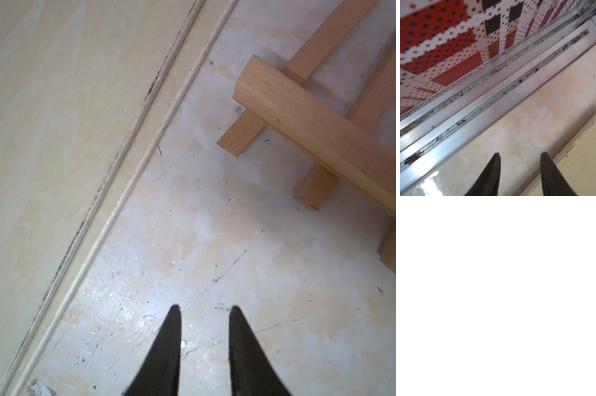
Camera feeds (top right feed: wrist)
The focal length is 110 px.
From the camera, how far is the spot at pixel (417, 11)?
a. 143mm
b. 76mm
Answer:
b
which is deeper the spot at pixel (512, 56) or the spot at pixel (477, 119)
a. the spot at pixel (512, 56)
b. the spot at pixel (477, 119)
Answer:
a
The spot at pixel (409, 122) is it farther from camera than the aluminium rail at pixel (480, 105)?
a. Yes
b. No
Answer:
a
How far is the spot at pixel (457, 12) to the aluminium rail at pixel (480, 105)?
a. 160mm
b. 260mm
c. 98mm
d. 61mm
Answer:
c
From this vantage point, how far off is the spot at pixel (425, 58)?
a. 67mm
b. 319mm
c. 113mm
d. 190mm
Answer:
c
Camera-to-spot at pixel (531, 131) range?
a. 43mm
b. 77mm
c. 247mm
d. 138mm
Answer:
d
